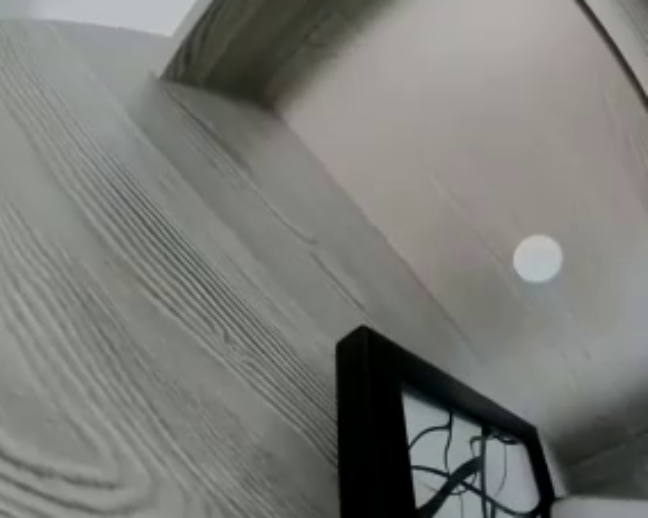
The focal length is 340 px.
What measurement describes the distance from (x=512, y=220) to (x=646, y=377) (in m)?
0.260

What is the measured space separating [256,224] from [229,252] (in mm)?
37

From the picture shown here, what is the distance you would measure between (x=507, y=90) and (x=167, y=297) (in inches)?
11.94

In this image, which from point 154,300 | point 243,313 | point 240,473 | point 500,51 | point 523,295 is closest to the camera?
point 240,473

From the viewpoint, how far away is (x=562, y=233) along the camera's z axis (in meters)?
0.286

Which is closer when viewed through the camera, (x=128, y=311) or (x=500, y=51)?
(x=128, y=311)

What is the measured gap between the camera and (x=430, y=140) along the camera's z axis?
1.031 ft

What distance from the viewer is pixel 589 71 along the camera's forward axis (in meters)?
0.243

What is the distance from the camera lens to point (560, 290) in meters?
0.299

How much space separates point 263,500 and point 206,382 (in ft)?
0.161

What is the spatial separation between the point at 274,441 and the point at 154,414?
47mm

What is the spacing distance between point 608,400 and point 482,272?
0.237 m

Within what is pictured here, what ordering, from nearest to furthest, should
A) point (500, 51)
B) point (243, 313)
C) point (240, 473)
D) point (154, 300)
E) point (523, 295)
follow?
1. point (240, 473)
2. point (154, 300)
3. point (243, 313)
4. point (500, 51)
5. point (523, 295)

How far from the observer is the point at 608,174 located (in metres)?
0.257

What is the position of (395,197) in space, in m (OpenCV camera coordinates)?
(0.067, -0.061, 0.340)

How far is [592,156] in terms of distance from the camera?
0.260 metres

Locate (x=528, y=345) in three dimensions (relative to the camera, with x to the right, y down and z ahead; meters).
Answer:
(0.222, 0.086, 0.325)

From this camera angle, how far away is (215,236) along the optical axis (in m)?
0.185

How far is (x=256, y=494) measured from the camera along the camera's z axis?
0.105 metres

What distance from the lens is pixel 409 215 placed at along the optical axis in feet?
1.115

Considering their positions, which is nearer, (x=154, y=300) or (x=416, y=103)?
(x=154, y=300)

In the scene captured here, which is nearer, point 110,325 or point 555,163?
point 110,325

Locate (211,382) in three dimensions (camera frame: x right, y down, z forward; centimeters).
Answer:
(-4.5, 4.4, 12.7)
